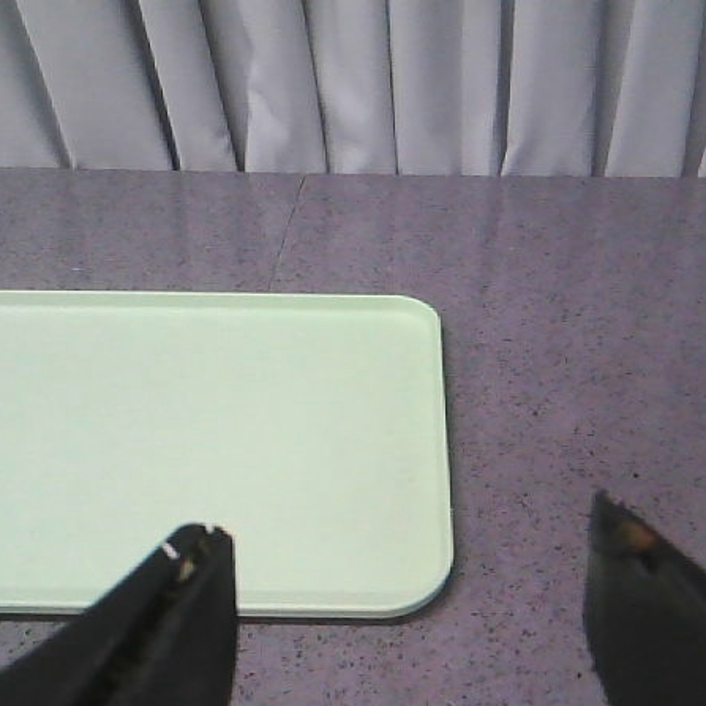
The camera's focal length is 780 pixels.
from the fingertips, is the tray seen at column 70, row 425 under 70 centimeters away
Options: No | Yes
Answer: Yes
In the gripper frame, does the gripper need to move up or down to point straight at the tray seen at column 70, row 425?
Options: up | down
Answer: down
